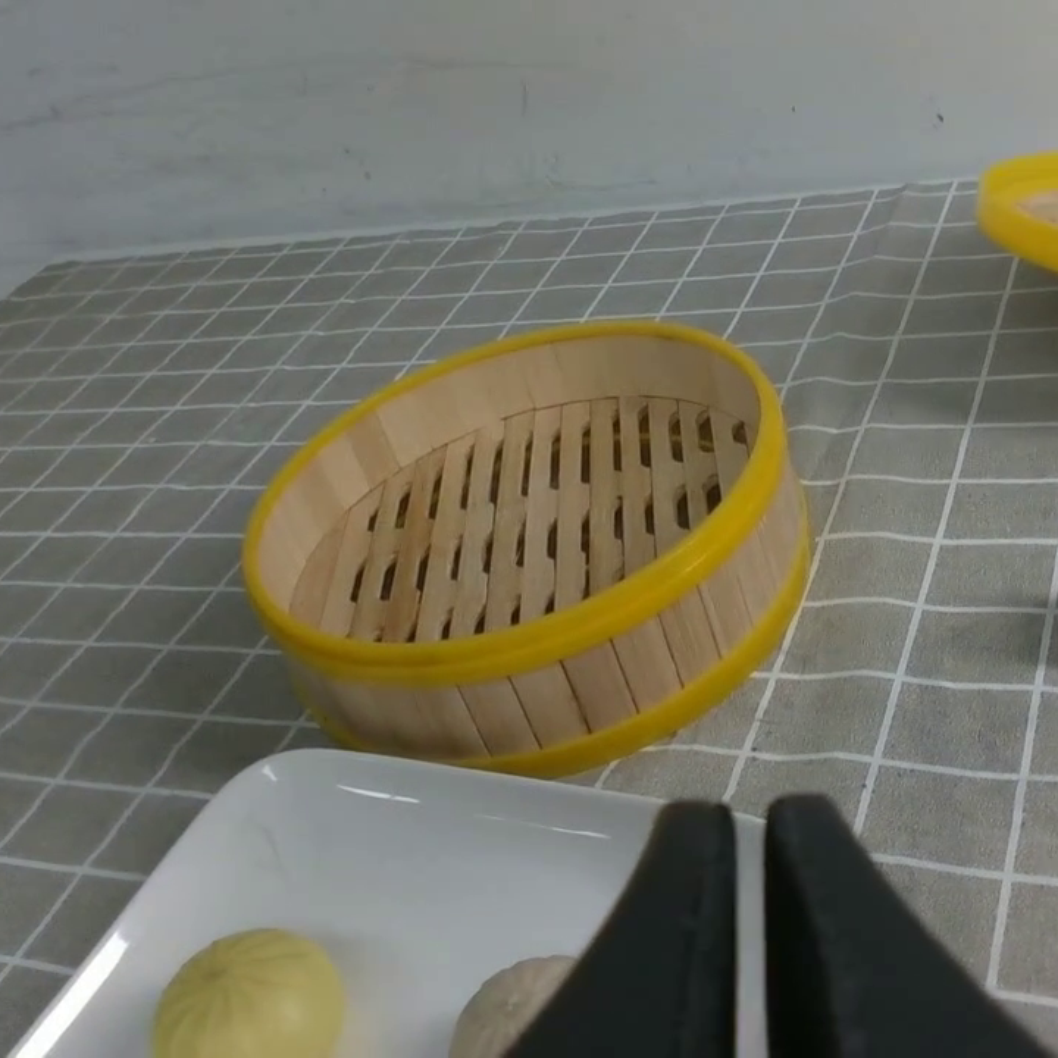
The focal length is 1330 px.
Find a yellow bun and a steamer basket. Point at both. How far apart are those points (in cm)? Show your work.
Yellow bun: at (253, 1004), depth ≈ 38.3 cm
Steamer basket: at (526, 545), depth ≈ 55.3 cm
Gap in the image plane ≈ 14.4 cm
Depth gap = 55.3 − 38.3 = 17.0 cm
Total distance = √(gap in the image plane² + depth gap²) = √(14.4² + 17.0²) = 22.3 cm
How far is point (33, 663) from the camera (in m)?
0.635
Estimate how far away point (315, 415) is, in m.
0.772
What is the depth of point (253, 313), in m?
0.914
